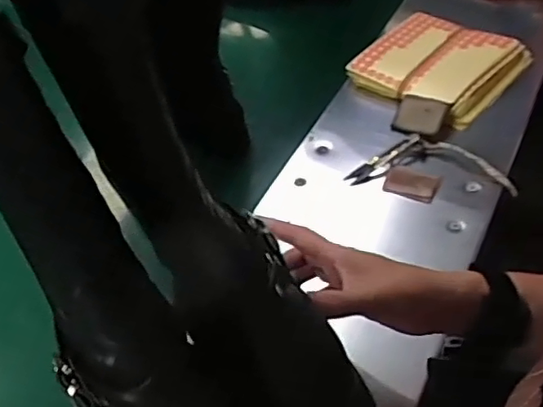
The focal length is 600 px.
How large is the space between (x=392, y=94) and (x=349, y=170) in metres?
0.141

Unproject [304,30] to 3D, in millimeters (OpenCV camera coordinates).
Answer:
(61, -325, 1134)

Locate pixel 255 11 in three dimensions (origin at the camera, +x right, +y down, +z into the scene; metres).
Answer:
(-0.029, -0.347, 1.093)

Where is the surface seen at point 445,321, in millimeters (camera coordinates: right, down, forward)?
(130, 89, 452)

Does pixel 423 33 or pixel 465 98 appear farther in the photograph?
pixel 423 33

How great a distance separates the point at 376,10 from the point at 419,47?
1.614 feet

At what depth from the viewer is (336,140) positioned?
77.4 centimetres

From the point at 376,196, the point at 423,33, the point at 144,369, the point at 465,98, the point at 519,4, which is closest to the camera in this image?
the point at 144,369

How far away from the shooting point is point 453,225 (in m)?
0.650

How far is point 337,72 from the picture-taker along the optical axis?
0.856 m

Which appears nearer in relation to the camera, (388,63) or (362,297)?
(362,297)

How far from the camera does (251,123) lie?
0.827 m

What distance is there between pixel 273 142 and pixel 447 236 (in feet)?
0.957

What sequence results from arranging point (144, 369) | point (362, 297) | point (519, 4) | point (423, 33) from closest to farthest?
point (144, 369) → point (362, 297) → point (423, 33) → point (519, 4)

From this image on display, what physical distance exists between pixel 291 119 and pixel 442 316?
45.2cm

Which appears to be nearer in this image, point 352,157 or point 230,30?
point 352,157

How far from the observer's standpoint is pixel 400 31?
0.884 metres

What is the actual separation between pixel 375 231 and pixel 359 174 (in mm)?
86

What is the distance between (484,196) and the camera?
0.679m

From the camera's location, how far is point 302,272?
20.45 inches

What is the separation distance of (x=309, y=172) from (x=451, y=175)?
0.168 m

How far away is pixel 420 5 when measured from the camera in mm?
997

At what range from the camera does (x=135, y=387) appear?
264 mm
